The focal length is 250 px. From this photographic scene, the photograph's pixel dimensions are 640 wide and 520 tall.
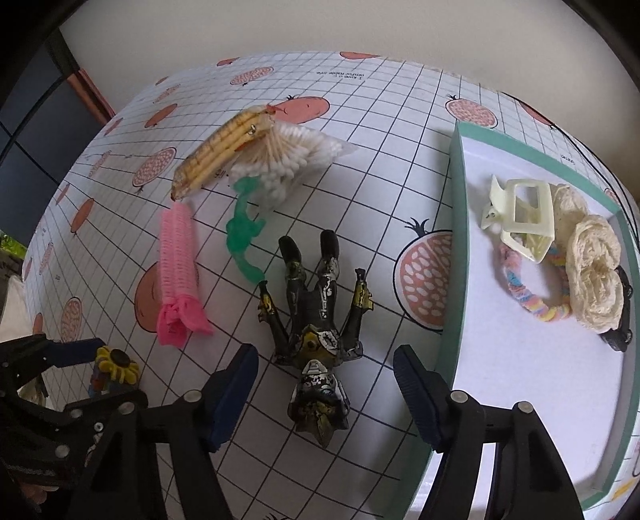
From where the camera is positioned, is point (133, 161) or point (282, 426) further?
point (133, 161)

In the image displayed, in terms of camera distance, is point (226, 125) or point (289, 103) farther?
point (289, 103)

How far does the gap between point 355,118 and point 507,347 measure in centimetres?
22.7

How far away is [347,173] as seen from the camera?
172 mm

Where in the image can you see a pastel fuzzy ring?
(524, 296)

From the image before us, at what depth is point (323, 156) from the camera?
0.164 metres

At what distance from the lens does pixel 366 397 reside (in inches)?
4.75

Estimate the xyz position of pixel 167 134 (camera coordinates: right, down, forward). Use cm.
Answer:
(-22.1, -20.7, 24.6)

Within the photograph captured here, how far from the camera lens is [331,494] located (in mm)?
102

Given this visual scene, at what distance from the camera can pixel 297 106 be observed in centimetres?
21.5

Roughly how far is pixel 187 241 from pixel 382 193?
0.142 metres

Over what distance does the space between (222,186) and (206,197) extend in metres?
0.016

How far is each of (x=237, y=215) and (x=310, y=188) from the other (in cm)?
6.2

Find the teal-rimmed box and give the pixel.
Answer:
[452,224]

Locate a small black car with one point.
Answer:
[624, 323]

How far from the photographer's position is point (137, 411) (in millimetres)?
61

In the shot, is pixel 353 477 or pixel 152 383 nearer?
pixel 353 477

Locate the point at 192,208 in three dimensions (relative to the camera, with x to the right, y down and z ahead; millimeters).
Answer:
(-112, -63, 182)

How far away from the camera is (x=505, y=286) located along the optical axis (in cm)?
12.6

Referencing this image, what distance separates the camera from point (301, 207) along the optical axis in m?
0.165
